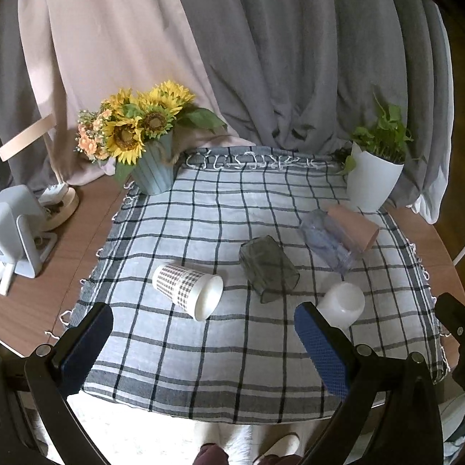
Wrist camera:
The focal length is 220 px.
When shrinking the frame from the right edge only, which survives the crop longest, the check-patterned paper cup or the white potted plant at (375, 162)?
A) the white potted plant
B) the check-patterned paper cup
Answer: B
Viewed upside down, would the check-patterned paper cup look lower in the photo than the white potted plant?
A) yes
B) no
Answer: B
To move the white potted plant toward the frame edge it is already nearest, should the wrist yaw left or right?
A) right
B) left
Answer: B
